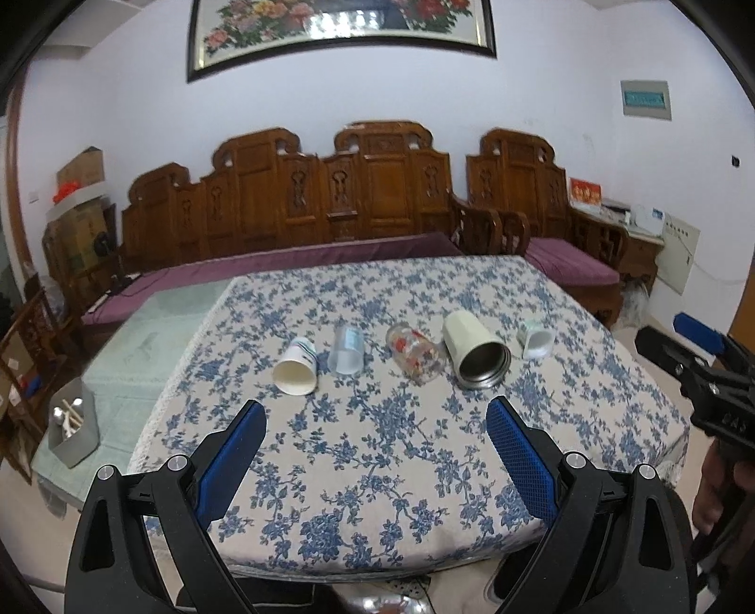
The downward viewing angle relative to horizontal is 30 degrees.
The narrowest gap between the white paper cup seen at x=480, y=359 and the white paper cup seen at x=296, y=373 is 8.2in.
